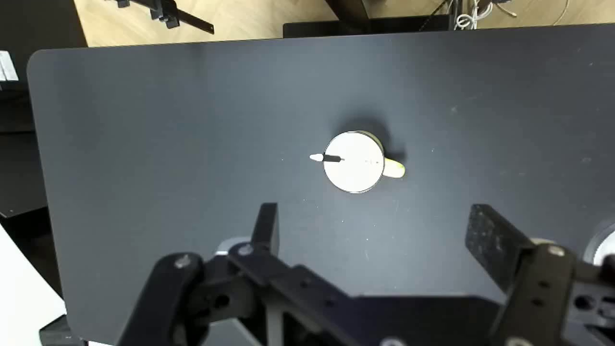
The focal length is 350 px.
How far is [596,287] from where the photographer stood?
0.111 metres

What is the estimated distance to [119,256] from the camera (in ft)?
2.622

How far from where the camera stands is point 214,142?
0.684 m

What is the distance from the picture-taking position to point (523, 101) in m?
0.548

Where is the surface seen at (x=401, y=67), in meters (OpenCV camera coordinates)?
(0.151, -0.177, 0.578)

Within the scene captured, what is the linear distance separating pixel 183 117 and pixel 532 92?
607 mm

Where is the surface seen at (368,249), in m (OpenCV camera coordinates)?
(0.111, 0.139, 0.659)

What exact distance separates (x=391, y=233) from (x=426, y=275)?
0.100 m

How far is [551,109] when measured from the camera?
54.1cm

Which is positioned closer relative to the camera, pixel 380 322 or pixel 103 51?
pixel 380 322

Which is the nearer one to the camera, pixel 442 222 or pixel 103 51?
pixel 442 222

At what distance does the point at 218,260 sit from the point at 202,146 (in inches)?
23.89

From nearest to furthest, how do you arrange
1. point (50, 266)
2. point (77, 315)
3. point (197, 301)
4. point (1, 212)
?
point (197, 301)
point (77, 315)
point (1, 212)
point (50, 266)

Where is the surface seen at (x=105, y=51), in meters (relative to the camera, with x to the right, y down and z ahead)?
(-0.401, -0.244, 0.695)

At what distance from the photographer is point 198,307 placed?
0.355 feet

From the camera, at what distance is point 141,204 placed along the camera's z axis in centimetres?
75.5

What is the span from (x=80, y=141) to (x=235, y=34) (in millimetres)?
958

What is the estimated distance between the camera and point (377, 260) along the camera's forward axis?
659 mm

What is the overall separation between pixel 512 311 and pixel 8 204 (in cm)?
152.6

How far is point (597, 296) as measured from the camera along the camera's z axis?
0.366 ft

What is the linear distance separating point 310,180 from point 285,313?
0.563 meters

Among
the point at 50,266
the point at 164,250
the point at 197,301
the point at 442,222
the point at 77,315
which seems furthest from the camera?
the point at 50,266

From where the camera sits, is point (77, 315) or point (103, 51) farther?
point (77, 315)
